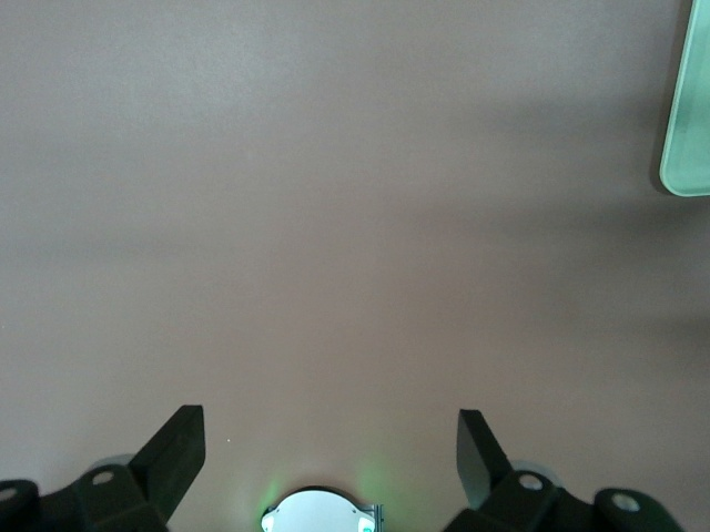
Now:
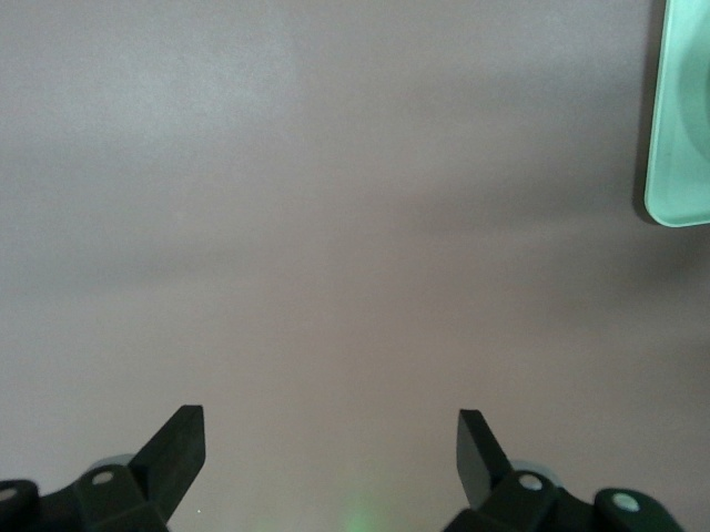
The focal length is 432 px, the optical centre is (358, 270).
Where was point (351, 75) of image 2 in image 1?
[418, 40]
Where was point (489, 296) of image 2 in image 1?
[517, 250]
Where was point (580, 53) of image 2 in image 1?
[617, 36]
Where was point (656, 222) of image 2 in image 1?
[669, 192]
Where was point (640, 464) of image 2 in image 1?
[636, 419]
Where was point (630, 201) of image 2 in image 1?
[647, 170]
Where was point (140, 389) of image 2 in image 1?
[192, 318]
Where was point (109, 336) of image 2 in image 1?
[171, 265]
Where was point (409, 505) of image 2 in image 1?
[424, 447]
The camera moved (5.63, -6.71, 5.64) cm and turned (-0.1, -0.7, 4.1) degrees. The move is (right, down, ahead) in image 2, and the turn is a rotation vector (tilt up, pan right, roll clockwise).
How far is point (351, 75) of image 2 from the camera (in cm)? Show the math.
Match in image 1: (418, 40)
Lens distortion: small
Without the rotation = (418, 40) rotated by (0.1, 0.7, -4.1) degrees = (407, 35)
Disparity in x = 407 - 351 = 56 px
Pixels from centre = 407 - 358 = 49 px
Depth = (focal length * move right - pixels from centre * move ahead) / disparity = (432 * 5.63 - 49 * 5.64) / 56 = (2432.16 - 276.36) / 56 = 2155.8 / 56 = 38.5 cm
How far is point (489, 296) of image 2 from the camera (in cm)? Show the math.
Match in image 1: (517, 250)
Lens distortion: small
Without the rotation = (517, 250) rotated by (0.1, 0.7, -4.1) degrees = (521, 238)
Disparity in y = 238 - 296 = -58 px
Pixels from centre = 238 - 270 = -32 px
Depth = (focal length * move down - pixels from centre * move ahead) / disparity = (432 * (-6.71) - (-32) * 5.64) / (-58) = (-2898.72 - (-180.48)) / (-58) = -2718.24 / (-58) = 46.9 cm
